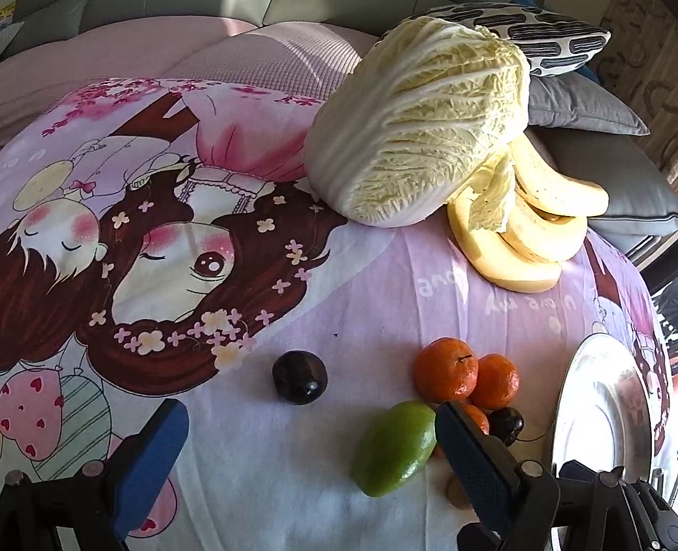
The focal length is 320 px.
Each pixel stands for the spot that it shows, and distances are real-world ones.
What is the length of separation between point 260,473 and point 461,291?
19.1 cm

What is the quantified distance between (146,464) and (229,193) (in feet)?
0.662

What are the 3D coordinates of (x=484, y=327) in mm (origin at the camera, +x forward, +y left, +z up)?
(225, -114, -37)

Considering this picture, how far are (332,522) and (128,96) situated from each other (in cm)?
47.5

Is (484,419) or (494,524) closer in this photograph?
(494,524)

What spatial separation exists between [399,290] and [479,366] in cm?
7.6

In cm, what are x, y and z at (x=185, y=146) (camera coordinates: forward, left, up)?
(24.5, 13.5, 12.2)

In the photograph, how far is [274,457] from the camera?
14.2cm

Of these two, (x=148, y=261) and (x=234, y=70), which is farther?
(x=234, y=70)

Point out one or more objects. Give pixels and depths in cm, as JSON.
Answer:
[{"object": "green fruit", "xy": [394, 447], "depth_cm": 13.7}]

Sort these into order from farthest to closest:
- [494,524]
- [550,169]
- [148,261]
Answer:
[550,169] → [148,261] → [494,524]

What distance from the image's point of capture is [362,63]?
0.506 feet

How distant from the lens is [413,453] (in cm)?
13.6

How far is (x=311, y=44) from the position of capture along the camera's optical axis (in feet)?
1.514

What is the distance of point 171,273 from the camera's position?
0.182m

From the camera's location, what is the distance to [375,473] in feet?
0.437

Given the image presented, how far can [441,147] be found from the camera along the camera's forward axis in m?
0.156

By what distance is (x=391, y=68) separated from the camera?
138 mm
